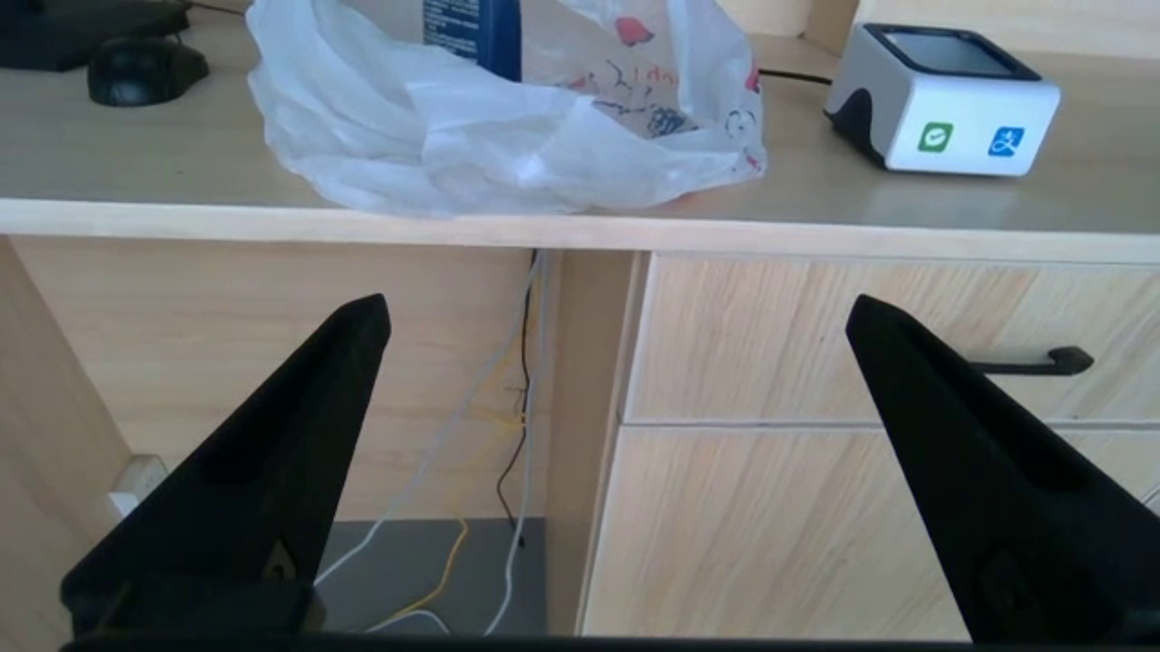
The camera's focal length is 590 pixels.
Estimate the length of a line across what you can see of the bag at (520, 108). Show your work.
Physical size ≈ 29.1 cm
Opposite edges: (260, 108), (763, 108)
Size in pixels = 763 - 260 = 503 px
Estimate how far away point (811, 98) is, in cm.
47.2
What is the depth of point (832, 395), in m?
0.36
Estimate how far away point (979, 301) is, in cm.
32.1
